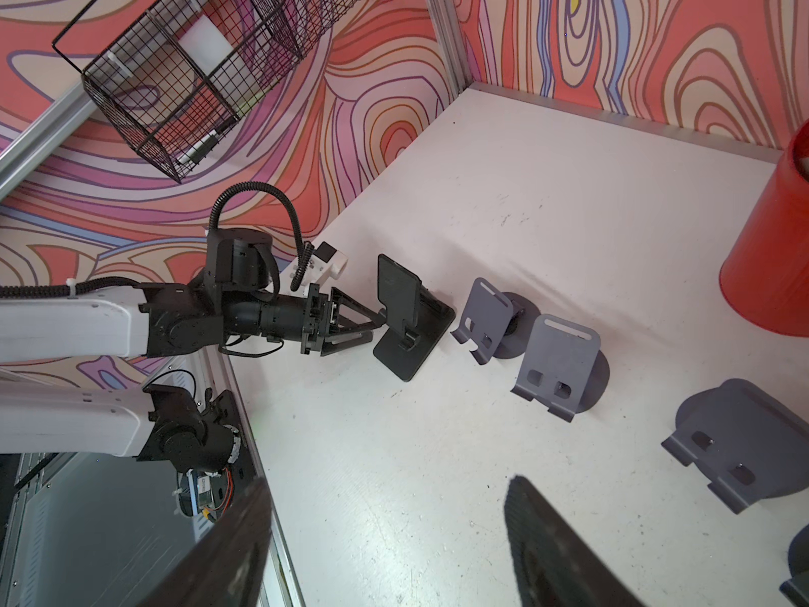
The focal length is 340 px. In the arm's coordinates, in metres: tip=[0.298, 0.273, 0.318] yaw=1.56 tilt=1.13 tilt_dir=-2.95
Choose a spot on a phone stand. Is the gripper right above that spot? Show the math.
Phone stand: pixel (408, 320)
Spot straight below the gripper: (519, 545)
Offset right in the image ≈ -0.084 m
Offset up in the image ≈ 0.223 m
Image right, in the arm's axes = (cos(yaw), sin(yaw)) = (cos(1.56), sin(1.56)) = (0.011, 1.000)
Image up, in the arm's axes = (-sin(yaw), cos(yaw)) = (-1.000, 0.011)
Move = offset right × image right + offset up × image up = -0.084 × (0.011, 1.000) + 0.223 × (-1.000, 0.011) = (-0.224, -0.082) m
Target = tip + move = (0.298, 0.273) + (-0.224, -0.082) = (0.074, 0.191) m
Length of the move = √((-0.224)² + (-0.082)²) = 0.239 m
Lined up (within 0.02 m)? 0.239 ≥ 0.02, so no
